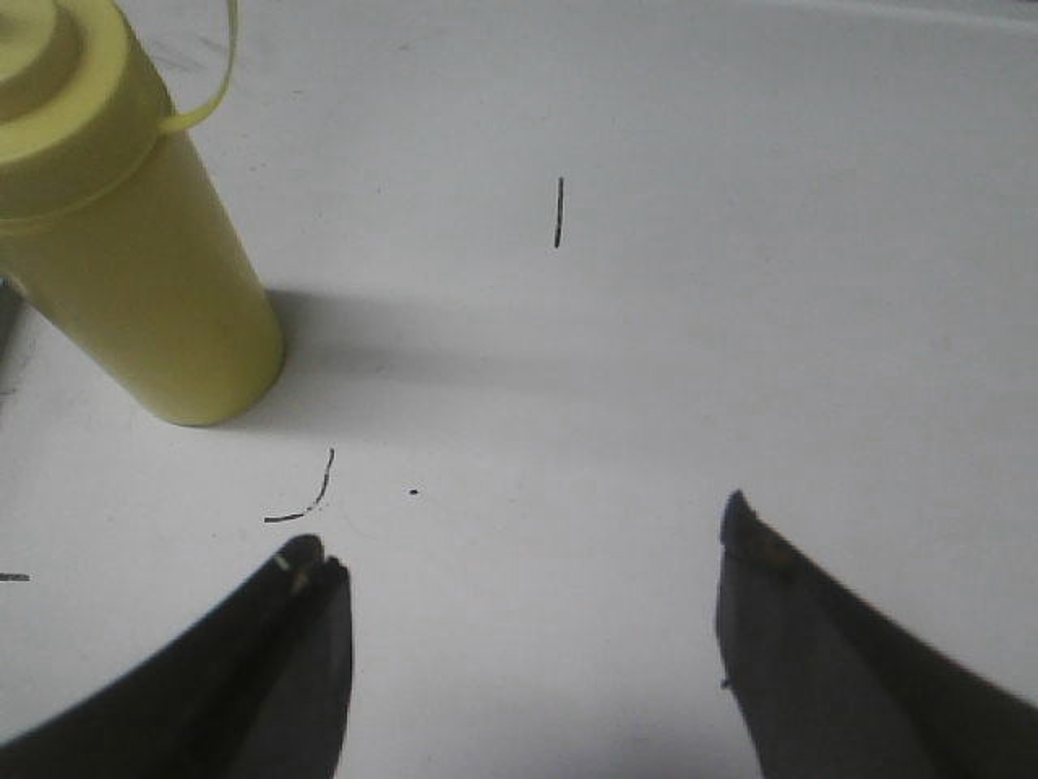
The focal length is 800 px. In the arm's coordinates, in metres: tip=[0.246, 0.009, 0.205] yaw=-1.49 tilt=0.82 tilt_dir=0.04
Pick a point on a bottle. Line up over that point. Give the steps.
Bottle: at (120, 247)
Spot straight below the gripper: (515, 695)
Gap right in the picture ≈ -0.101 m
Gap up in the picture ≈ 0.100 m
Picture right, in the arm's axes = (cos(yaw), sin(yaw)) = (cos(-1.49), sin(-1.49)) = (0.081, -0.997)
Picture up, in the arm's axes = (-sin(yaw), cos(yaw)) = (0.997, 0.081)
Move = gap right · picture right + gap up · picture up = -0.101 · (0.081, -0.997) + 0.100 · (0.997, 0.081) = (0.092, 0.109) m
Target = tip + move = (0.246, 0.009) + (0.092, 0.109) = (0.338, 0.118) m
Distance to move = √(0.092² + 0.109²) = 0.143 m
Lined up before moving (within 0.02 m)? 0.143 ≥ 0.02, so no
